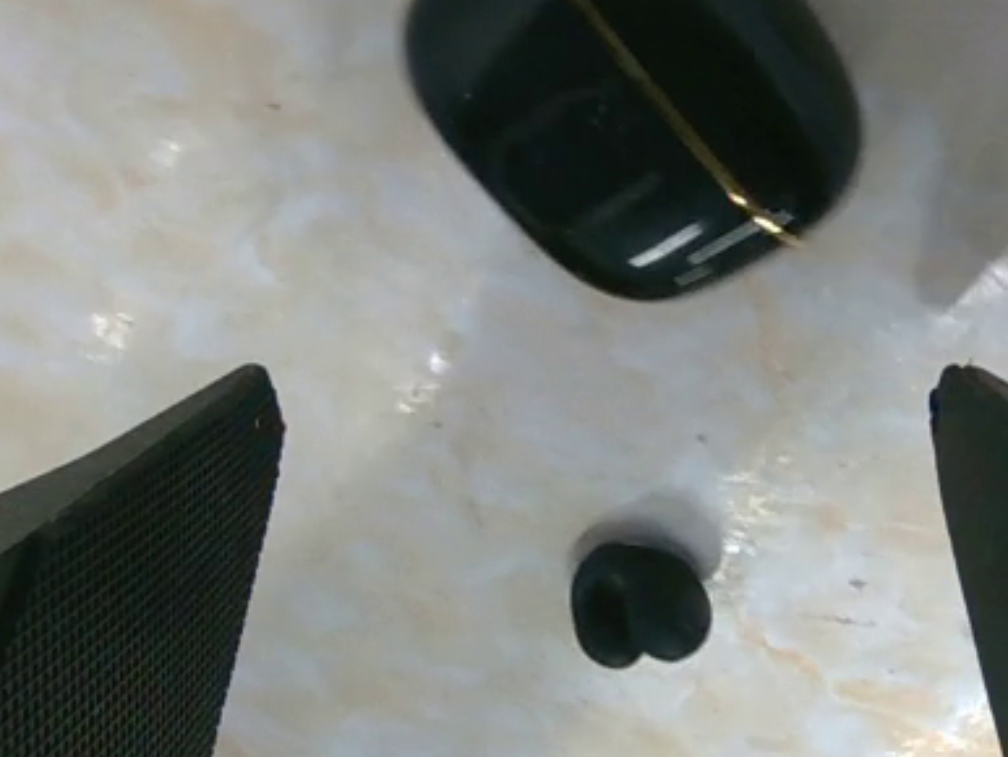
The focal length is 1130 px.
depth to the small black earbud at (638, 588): 0.19m.
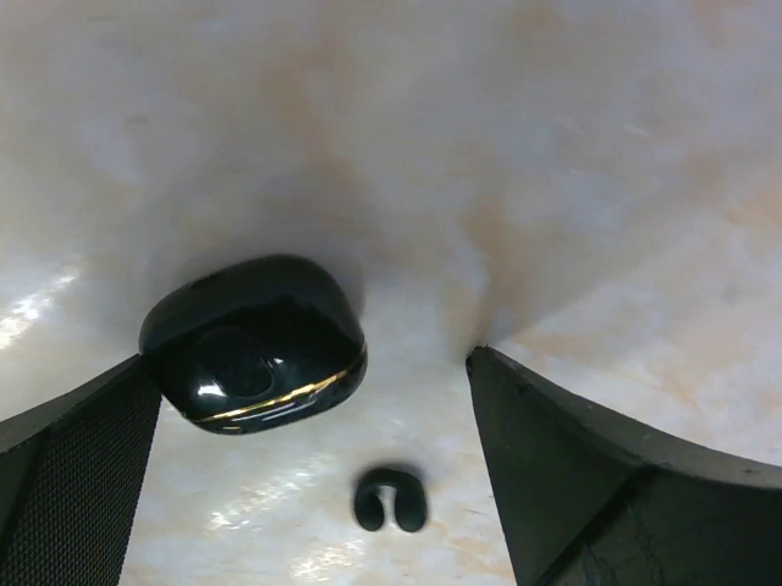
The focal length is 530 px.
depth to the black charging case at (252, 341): 0.12m.
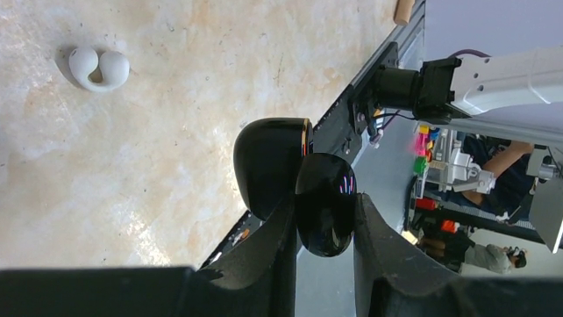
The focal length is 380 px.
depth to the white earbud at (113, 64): 0.19m.
